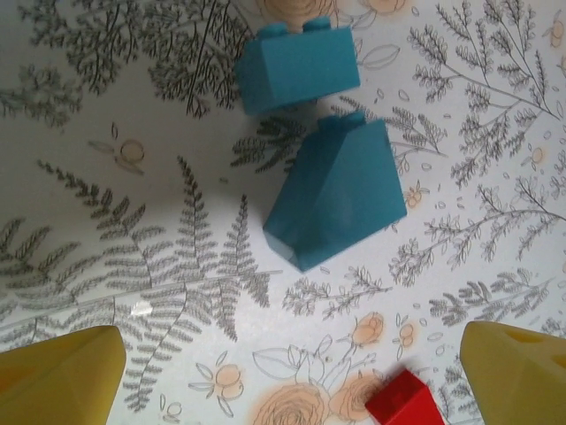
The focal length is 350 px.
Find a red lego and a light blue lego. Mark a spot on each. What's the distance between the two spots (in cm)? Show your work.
Red lego: pixel (405, 402), depth ≈ 17.5 cm
Light blue lego: pixel (340, 195), depth ≈ 11.8 cm
Gap across the image ≈ 11.1 cm
Depth gap = 17.5 - 11.8 = 5.7 cm
Total distance = √(gap across the image² + depth gap²) = √(11.1² + 5.7²) = 12.5 cm
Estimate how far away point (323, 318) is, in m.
0.162
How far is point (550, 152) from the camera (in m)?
0.208
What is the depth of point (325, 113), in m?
0.145
